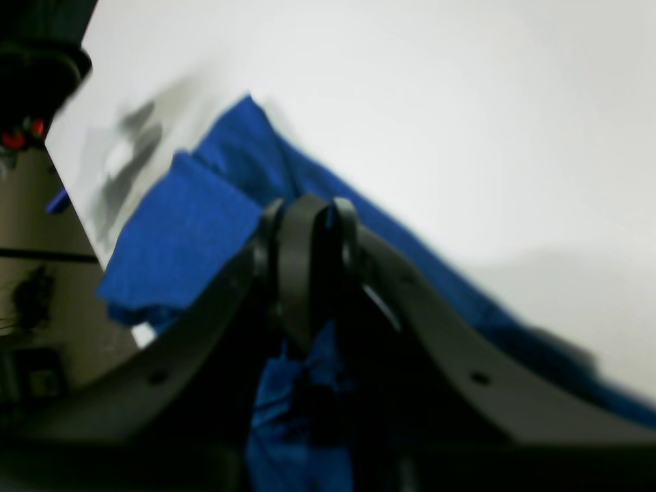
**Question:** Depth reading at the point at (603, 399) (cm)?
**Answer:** 11 cm.

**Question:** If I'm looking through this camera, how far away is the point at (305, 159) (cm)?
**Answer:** 19 cm.

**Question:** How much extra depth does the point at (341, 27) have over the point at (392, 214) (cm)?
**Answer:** 3 cm.

